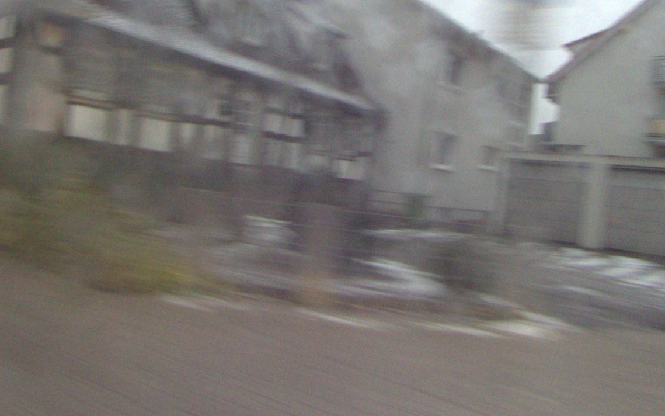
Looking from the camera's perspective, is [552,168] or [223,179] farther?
[552,168]

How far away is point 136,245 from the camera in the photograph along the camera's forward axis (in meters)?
5.90

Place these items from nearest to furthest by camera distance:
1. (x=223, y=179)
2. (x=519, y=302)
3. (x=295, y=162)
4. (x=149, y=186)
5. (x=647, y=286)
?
(x=519, y=302) < (x=647, y=286) < (x=149, y=186) < (x=223, y=179) < (x=295, y=162)

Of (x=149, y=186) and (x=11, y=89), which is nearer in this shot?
(x=11, y=89)

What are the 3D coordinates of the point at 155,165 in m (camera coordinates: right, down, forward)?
(-4.18, -0.97, 13.76)

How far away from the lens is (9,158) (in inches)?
295

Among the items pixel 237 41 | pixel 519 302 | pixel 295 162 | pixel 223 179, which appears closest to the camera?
pixel 519 302

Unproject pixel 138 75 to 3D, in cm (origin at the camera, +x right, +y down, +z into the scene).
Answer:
(-444, -292, 1322)

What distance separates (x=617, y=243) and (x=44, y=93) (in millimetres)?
14512

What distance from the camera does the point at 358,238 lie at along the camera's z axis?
7.96 meters

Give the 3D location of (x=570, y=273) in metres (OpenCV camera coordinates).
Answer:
(4.89, 1.28, 11.72)

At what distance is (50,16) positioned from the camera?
7.71 m

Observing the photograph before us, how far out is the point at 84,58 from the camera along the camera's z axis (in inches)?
493

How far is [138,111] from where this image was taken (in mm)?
13377

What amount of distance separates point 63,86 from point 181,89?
290cm

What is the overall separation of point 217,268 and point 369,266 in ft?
6.74

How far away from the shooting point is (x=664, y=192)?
1484 cm

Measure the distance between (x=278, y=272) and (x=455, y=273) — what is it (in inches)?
83.2

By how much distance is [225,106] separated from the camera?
15341 millimetres

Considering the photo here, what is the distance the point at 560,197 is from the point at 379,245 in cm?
1078

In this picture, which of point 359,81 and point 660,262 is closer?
point 660,262

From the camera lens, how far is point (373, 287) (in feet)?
23.2

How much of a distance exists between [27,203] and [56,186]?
37 centimetres
